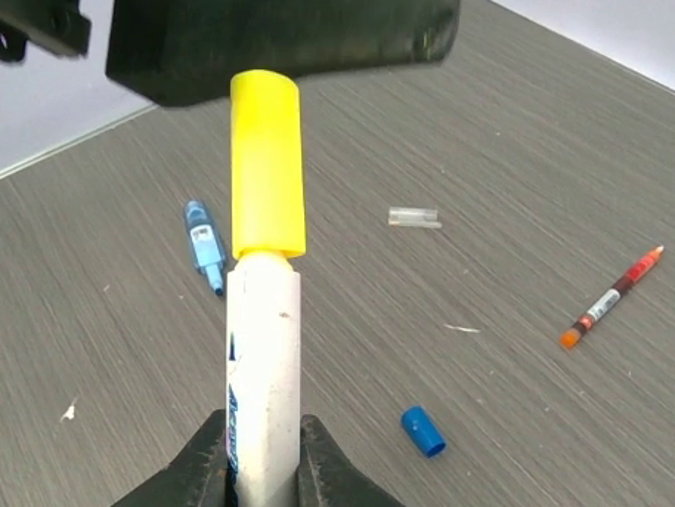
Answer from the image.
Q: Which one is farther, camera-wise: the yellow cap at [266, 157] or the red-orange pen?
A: red-orange pen
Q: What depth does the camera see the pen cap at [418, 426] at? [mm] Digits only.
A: 407
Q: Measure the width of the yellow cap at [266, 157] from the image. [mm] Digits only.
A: 12
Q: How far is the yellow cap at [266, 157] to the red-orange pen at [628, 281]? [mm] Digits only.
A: 438
